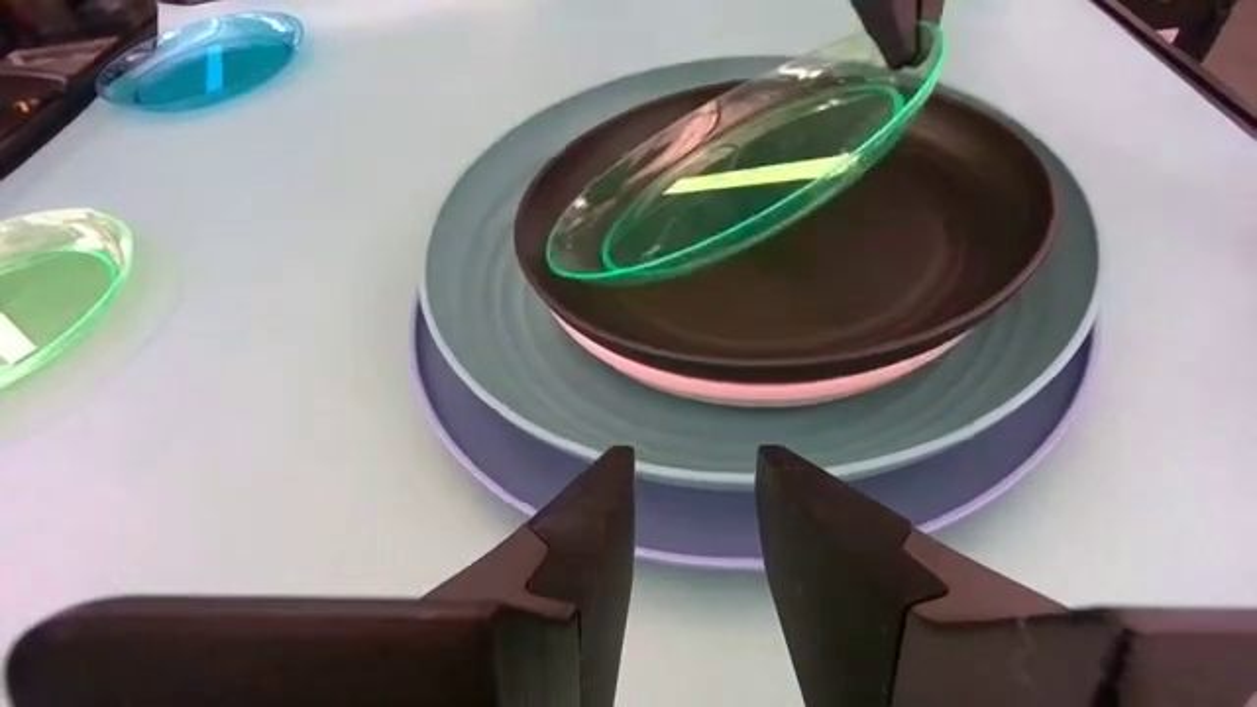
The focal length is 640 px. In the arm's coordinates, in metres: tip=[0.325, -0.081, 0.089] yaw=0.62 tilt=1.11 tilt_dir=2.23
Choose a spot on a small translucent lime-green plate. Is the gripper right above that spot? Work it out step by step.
Small translucent lime-green plate: pixel (63, 246)
Going straight down, the gripper lands at: (703, 659)
Offset right in the image ≈ -0.344 m
Offset up in the image ≈ 0.233 m
Image right, in the arm's axes = (cos(yaw), sin(yaw)) = (cos(0.62), sin(0.62)) = (0.814, 0.581)
Image up, in the arm's axes = (-sin(yaw), cos(yaw)) = (-0.581, 0.814)
Move = offset right × image right + offset up × image up = -0.344 × (0.814, 0.581) + 0.233 × (-0.581, 0.814) = (-0.415, -0.010) m
Target = tip + move = (0.325, -0.081) + (-0.415, -0.010) = (-0.090, -0.091) m
Length of the move = √((-0.415)² + (-0.010)²) = 0.415 m
Lined up (within 0.02 m)? 0.415 ≥ 0.02, so no
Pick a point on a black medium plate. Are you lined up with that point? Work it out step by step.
Black medium plate: pixel (892, 268)
Going straight down, the gripper lands at: (703, 659)
Offset right in the image ≈ 0.080 m
Offset up in the image ≈ 0.125 m
Image right, in the arm's axes = (cos(yaw), sin(yaw)) = (cos(0.62), sin(0.62)) = (0.814, 0.581)
Image up, in the arm's axes = (-sin(yaw), cos(yaw)) = (-0.581, 0.814)
Move = offset right × image right + offset up × image up = 0.080 × (0.814, 0.581) + 0.125 × (-0.581, 0.814) = (-0.008, 0.148) m
Target = tip + move = (0.325, -0.081) + (-0.008, 0.148) = (0.317, 0.067) m
Length of the move = √((-0.008)² + 0.148²) = 0.148 m
Lined up (within 0.02 m)? 0.148 ≥ 0.02, so no
